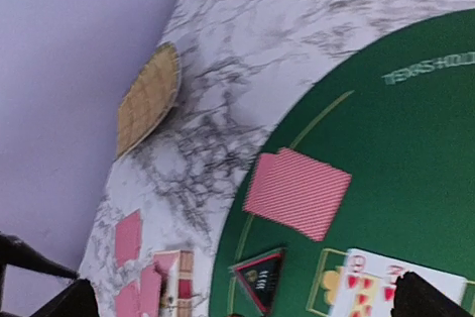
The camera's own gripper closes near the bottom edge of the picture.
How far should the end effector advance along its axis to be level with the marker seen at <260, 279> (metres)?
Roughly 0.154 metres.
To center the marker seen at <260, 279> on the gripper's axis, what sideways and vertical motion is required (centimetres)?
To center the marker seen at <260, 279> on the tool axis, the gripper moves 1.7 centimetres to the right and 17.8 centimetres down.
